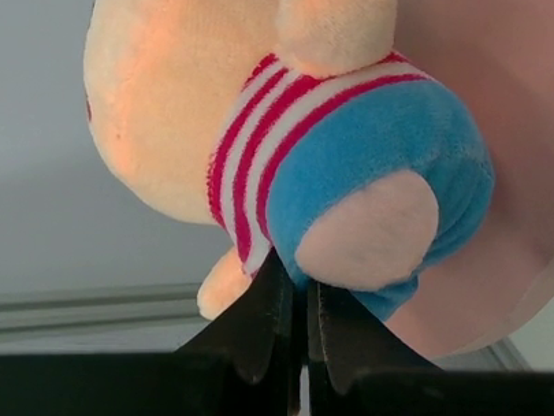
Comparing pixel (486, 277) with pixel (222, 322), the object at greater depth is pixel (486, 277).
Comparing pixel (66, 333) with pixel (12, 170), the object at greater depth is pixel (66, 333).
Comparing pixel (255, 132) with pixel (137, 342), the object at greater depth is pixel (137, 342).
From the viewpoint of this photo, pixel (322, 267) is 10.9 centimetres away.
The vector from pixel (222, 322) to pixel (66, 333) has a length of 46.1 centimetres.
